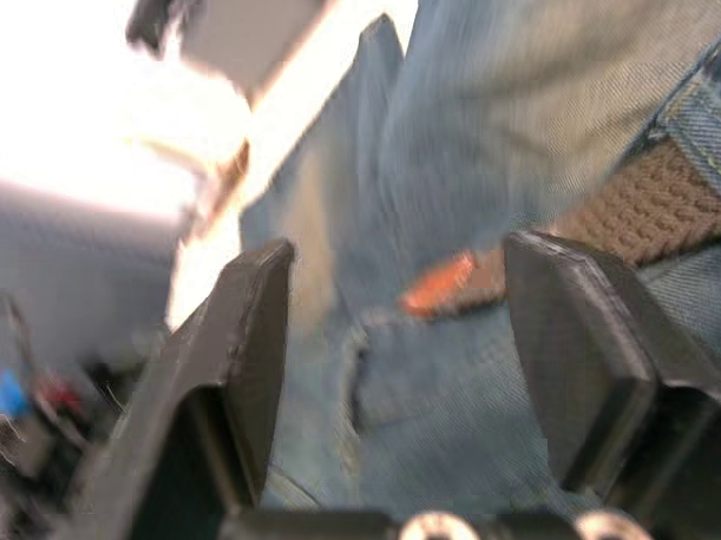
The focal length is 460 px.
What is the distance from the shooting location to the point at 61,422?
0.675ft

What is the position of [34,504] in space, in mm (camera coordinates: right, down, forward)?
(-132, 95, 187)

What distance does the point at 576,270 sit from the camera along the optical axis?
7.2cm

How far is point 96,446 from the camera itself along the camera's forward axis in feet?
0.653

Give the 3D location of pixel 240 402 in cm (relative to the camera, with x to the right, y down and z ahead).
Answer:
(-1.6, 1.8, 6.2)

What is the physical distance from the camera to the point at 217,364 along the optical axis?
6.1 cm

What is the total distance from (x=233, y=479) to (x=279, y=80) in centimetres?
64.0

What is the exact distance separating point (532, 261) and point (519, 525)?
1.80 inches

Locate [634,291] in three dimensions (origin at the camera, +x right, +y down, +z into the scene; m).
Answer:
(0.040, 0.003, 0.068)

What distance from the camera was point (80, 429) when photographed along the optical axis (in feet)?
0.672

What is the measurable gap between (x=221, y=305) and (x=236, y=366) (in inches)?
0.47

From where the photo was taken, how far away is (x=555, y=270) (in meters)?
0.076

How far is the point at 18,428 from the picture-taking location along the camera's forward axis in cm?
19.7

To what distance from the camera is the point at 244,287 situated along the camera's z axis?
0.240 ft

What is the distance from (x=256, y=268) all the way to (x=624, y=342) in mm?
56

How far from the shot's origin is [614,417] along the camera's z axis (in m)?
0.063
